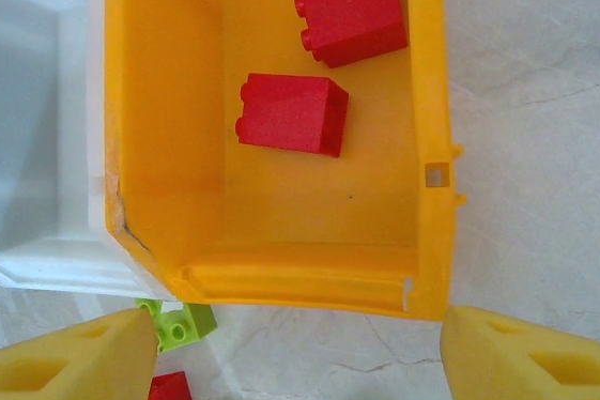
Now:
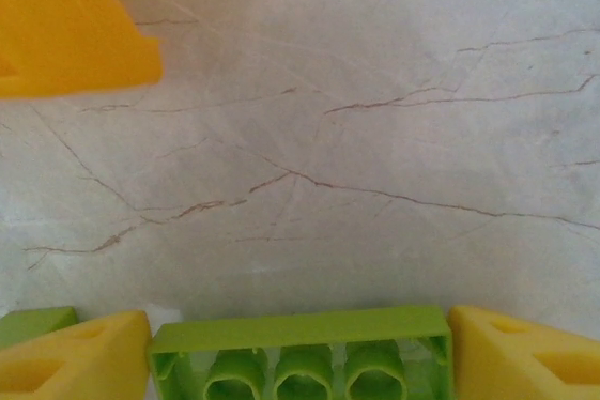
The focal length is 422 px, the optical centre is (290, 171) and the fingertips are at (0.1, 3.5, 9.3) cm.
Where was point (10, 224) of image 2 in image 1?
[327, 349]
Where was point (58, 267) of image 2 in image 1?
[346, 376]
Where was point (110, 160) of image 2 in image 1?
[386, 329]
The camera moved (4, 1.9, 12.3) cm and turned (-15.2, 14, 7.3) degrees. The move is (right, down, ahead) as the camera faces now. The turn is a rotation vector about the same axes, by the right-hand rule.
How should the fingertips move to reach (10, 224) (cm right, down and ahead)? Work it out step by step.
Same point in image 1: (327, 349)
Lens distortion: small
With the camera's turn undone = (327, 349) rotated by (15.2, -14, -7.3) degrees = (238, 229)
Disparity in x = 238 - 10 = 228 px
Pixels from centre = 238 - 290 = -52 px
Depth = (focal length * move right - pixels from centre * move ahead) / disparity = (422 * 4 - (-52) * 12.3) / 228 = (1688 - (-639.6)) / 228 = 2327.6 / 228 = 10.2 cm
Right of the camera = (x - centre x) * depth / focal length = (10 - 290) * 10.2 / 422 = -6.8 cm
Down from the camera = (y - centre y) * depth / focal length = (224 - 171) * 10.2 / 422 = 1.3 cm
From the fingertips = (right, down, depth) - fingertips = (-6.8, 1.3, 10.2) - (0.1, 3.5, 9.3) = (-6.9, -2.2, 0.9) cm
Between the fingers? no
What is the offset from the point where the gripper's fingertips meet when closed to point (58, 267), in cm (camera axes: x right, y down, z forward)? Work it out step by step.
Same point in image 1: (346, 376)
Lens distortion: small
With the camera's turn undone = (346, 376) rotated by (15.2, -14, -7.3) degrees = (258, 248)
Disparity in x = 258 - 58 = 200 px
Pixels from centre = 258 - 290 = -32 px
Depth = (focal length * move right - pixels from centre * move ahead) / disparity = (422 * 4 - (-32) * 12.3) / 200 = (1688 - (-393.6)) / 200 = 2081.6 / 200 = 10.4 cm
Right of the camera = (x - centre x) * depth / focal length = (58 - 290) * 10.4 / 422 = -5.7 cm
Down from the camera = (y - centre y) * depth / focal length = (267 - 171) * 10.4 / 422 = 2.4 cm
From the fingertips = (right, down, depth) - fingertips = (-5.7, 2.4, 10.4) - (0.1, 3.5, 9.3) = (-5.8, -1.1, 1.1) cm
Between the fingers? no
